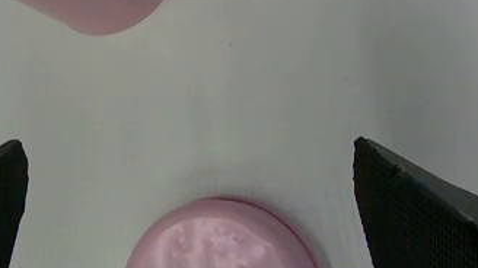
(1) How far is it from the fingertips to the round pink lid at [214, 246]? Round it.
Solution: 15 cm
